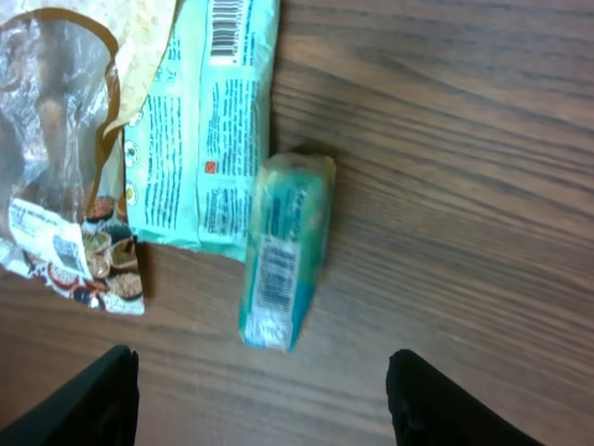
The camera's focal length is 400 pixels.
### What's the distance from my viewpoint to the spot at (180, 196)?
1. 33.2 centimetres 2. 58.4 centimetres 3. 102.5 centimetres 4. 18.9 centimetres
4.

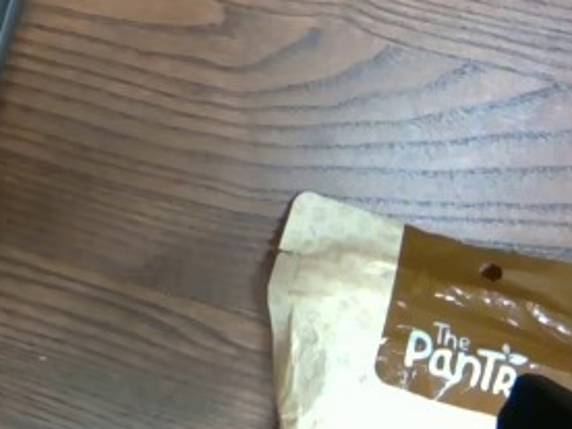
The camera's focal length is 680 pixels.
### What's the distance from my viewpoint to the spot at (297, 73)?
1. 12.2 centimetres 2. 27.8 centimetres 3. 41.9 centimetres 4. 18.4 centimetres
2.

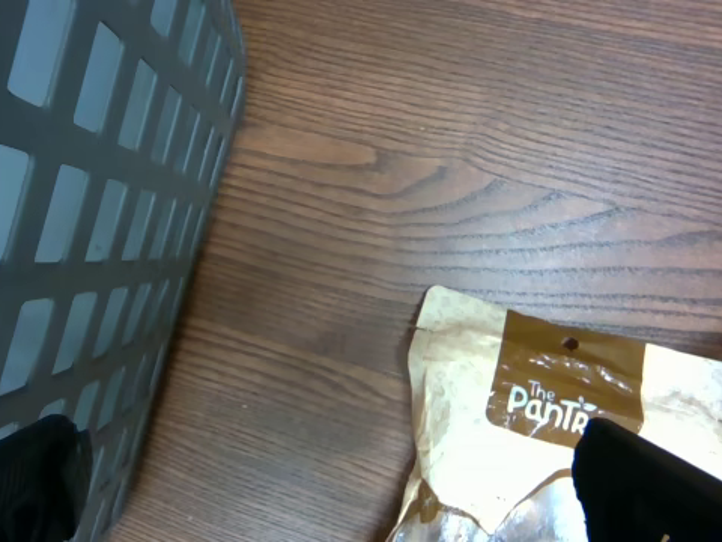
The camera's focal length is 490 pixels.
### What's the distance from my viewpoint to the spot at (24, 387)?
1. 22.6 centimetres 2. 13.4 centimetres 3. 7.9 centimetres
2.

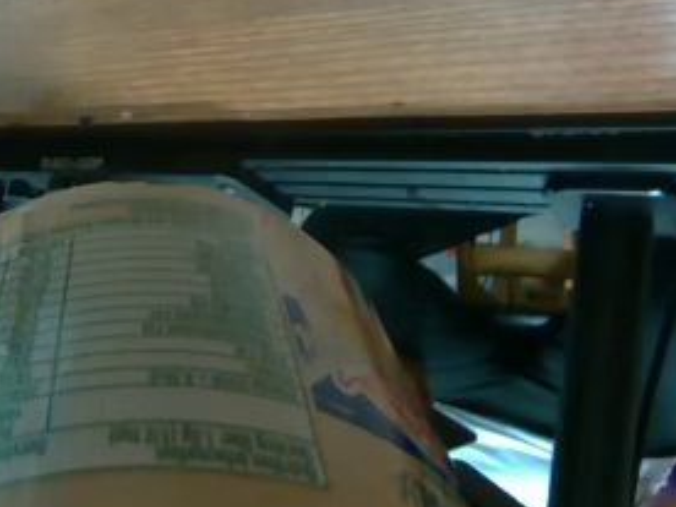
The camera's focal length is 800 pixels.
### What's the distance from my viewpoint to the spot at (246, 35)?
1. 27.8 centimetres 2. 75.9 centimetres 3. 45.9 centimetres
1.

